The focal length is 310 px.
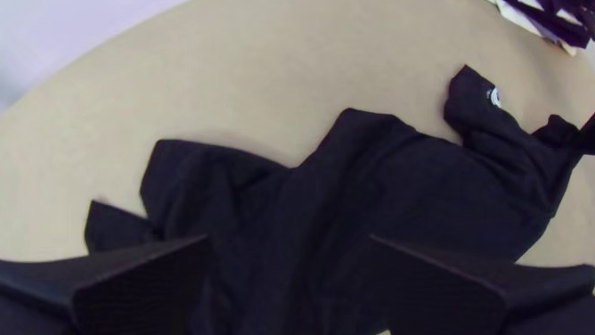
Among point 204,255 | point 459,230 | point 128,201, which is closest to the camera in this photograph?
point 204,255

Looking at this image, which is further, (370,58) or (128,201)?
(370,58)

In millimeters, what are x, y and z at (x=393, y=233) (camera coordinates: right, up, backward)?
(81, -56, -246)

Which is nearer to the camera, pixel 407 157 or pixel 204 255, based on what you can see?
pixel 204 255

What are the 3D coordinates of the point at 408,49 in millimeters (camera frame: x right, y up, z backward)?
(144, 151, -357)

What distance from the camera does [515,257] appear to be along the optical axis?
0.786 feet

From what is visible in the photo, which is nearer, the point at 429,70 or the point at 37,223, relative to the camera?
the point at 37,223

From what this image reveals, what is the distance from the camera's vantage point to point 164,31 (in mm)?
338

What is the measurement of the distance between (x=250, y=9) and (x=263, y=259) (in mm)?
303

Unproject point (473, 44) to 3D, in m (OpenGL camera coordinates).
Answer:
(0.262, 0.180, -0.376)

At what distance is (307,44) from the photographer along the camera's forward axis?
345mm

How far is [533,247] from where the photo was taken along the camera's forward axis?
298mm

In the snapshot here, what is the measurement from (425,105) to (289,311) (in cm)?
26.7

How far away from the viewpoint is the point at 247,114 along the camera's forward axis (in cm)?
31.4

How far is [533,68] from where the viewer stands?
38.2cm

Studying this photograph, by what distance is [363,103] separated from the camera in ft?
1.076

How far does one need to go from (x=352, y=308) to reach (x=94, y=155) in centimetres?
30.8

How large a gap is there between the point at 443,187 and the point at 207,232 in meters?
0.213

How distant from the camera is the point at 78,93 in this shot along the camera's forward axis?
12.05 inches

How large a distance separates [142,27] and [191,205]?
0.260 metres

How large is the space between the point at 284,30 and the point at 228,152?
18.0 cm

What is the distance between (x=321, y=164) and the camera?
26.4cm

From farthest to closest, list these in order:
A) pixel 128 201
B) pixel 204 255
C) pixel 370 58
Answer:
pixel 370 58, pixel 128 201, pixel 204 255
